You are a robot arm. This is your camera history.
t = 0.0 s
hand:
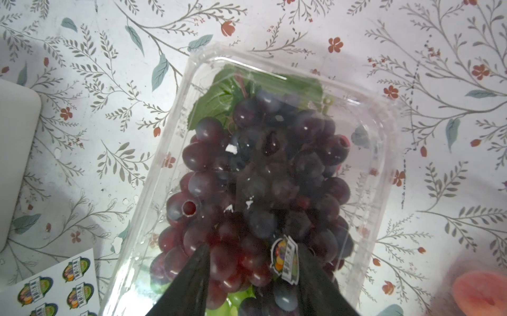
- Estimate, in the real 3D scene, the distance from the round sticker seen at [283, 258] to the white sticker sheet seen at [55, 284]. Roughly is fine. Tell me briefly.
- Straight line: 0.25 metres.
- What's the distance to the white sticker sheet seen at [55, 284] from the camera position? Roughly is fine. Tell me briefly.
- Approximately 0.19 metres.
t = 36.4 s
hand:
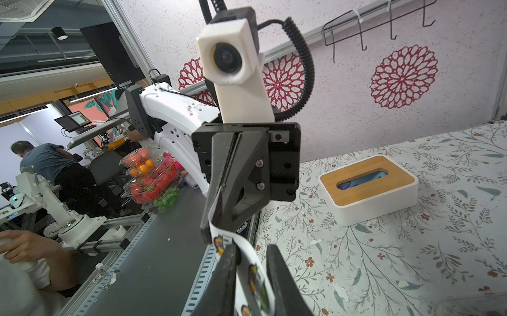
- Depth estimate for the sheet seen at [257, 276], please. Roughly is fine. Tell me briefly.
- 0.08 metres.
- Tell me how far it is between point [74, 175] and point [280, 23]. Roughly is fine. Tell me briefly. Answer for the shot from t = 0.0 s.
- My estimate is 0.28 metres.
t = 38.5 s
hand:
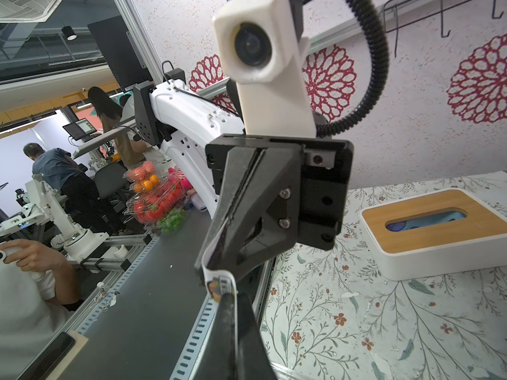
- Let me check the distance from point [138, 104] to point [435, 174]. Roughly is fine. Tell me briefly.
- I'd say 0.75 metres.
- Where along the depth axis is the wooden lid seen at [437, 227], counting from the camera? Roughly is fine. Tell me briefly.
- About 0.38 metres from the camera.
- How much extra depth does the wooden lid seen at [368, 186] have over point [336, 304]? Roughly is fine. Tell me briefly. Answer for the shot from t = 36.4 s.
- The wooden lid seen at [368, 186] is 0.10 metres farther back.
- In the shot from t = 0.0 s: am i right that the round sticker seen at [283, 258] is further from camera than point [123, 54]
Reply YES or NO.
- NO.
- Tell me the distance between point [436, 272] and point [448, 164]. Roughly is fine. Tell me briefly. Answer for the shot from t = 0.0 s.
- It comes to 0.10 metres.
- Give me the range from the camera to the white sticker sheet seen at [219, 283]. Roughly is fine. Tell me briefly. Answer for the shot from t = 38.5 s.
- About 0.09 metres.
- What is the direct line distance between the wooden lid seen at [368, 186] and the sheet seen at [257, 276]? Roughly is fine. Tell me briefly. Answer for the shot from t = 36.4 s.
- Around 0.42 metres.
